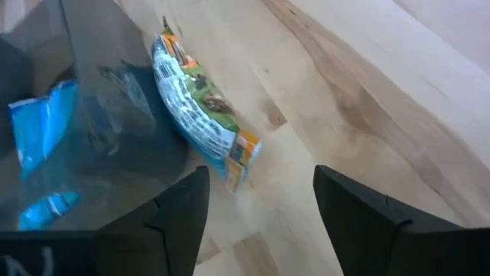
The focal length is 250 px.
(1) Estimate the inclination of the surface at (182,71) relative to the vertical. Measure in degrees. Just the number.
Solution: 48
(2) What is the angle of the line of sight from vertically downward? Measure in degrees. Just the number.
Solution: 29
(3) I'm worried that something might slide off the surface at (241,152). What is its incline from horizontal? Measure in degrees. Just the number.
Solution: 35
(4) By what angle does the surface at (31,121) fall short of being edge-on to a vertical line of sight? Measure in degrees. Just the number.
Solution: 73
